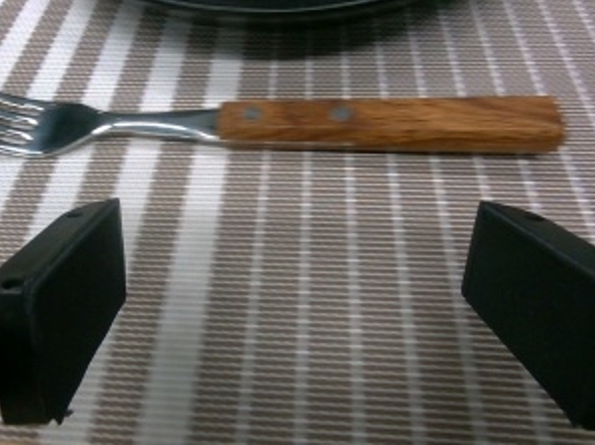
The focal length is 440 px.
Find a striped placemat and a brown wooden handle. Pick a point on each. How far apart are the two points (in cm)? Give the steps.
Striped placemat: pixel (300, 336), depth ~ 10.6 cm
Brown wooden handle: pixel (508, 122), depth ~ 12.4 cm
Gap across the image ~ 8.3 cm
Depth gap = 12.4 - 10.6 = 1.8 cm
Distance = sqrt(gap across the image**2 + depth gap**2) = sqrt(8.3**2 + 1.8**2) = 8.5 cm
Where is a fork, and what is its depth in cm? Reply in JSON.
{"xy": [6, 122], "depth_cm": 15.1}
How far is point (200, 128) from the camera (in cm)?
13.9
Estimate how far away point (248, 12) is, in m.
0.136
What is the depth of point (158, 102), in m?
0.153
